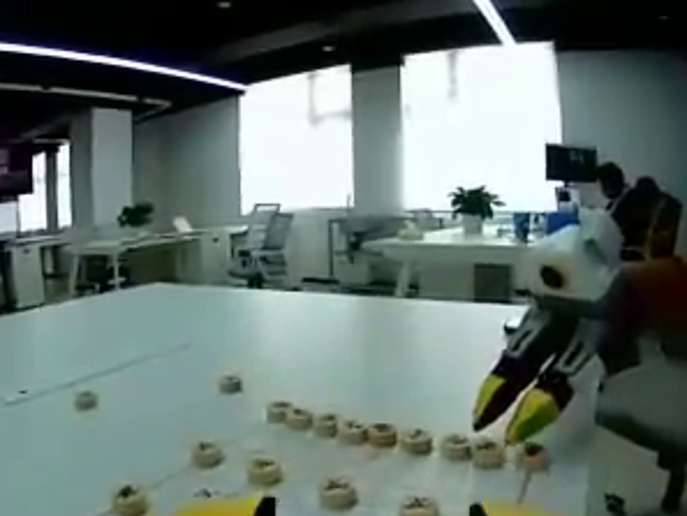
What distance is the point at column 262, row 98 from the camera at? 19.2 ft
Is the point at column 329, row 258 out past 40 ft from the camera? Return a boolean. False
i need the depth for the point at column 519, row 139 14.2 ft
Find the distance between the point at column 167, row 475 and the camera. 1.1 ft
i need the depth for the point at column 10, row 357 2.1 ft
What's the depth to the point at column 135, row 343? 2.3 ft
